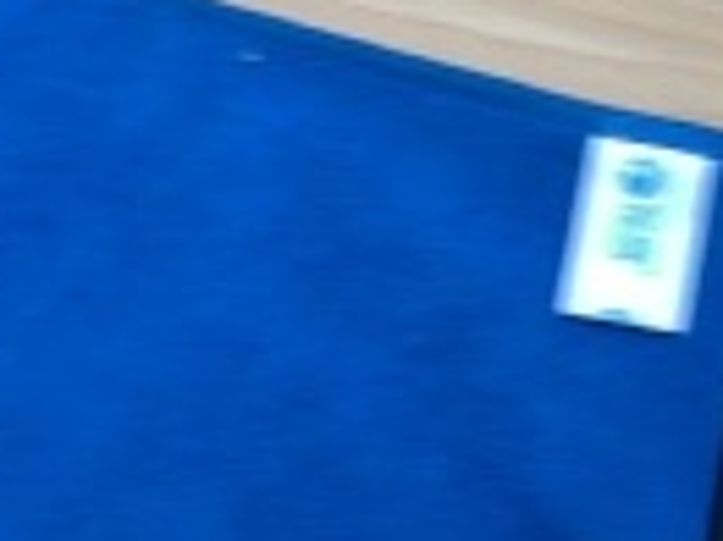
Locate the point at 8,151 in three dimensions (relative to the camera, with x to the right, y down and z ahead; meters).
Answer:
(-0.074, -0.025, 0.243)

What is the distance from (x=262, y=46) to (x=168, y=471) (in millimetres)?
105

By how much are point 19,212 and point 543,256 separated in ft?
0.333

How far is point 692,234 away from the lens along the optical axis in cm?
23.4

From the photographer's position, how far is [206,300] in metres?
0.221

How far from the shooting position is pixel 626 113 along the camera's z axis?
0.832 feet

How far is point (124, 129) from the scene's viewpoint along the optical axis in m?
0.248

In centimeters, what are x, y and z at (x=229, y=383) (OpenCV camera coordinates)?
(-2.4, 2.0, 21.0)

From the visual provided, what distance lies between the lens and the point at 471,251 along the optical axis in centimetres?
23.0

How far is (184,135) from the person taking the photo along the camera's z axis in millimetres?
246

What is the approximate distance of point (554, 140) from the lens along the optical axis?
0.814 ft

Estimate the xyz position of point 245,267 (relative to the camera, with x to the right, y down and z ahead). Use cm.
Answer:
(-2.2, 0.0, 22.6)

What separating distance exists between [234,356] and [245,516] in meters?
0.032

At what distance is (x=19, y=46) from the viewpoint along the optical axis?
262 mm

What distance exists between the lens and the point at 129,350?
0.702 ft

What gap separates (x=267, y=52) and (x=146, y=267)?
0.205ft

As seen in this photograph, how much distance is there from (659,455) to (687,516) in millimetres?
11
